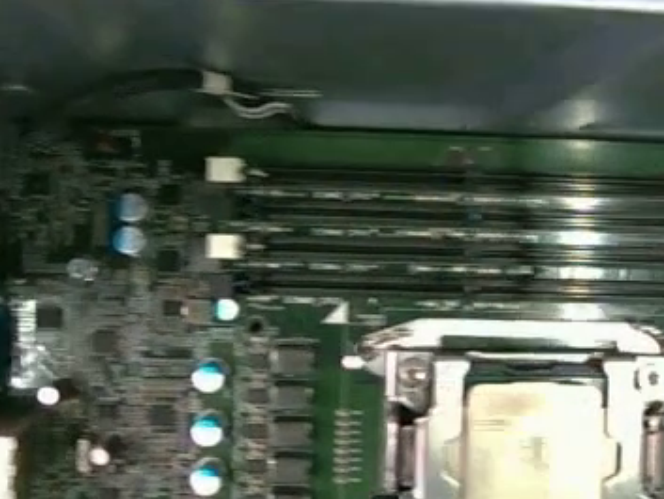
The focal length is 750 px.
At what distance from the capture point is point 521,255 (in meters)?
0.216

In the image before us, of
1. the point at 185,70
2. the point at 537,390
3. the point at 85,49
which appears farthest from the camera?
the point at 537,390

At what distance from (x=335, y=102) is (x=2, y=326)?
0.367 feet

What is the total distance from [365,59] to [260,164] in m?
0.071

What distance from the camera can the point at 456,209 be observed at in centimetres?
21.4

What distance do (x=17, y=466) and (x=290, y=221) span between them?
9.6 centimetres

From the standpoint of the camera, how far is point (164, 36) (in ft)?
0.433

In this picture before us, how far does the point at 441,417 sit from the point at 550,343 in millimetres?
38

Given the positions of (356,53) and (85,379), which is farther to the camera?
(85,379)

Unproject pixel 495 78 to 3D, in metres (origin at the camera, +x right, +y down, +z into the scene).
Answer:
(0.034, -0.035, 0.154)

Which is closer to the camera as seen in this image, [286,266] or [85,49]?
[85,49]

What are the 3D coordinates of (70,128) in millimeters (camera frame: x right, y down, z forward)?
(-74, -34, 209)

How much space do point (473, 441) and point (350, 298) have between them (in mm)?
53

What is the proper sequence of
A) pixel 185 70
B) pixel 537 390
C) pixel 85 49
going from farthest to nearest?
pixel 537 390, pixel 185 70, pixel 85 49

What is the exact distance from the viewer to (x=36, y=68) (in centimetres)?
14.5

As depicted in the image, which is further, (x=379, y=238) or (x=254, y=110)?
(x=379, y=238)

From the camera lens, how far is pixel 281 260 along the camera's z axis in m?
0.211

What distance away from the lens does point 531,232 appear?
215 millimetres

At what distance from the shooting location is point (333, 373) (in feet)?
0.705

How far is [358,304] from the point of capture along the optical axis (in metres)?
0.215

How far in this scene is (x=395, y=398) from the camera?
0.212 m

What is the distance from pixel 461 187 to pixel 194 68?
0.089m

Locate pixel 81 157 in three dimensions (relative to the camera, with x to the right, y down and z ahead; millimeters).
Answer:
(-71, -26, 209)
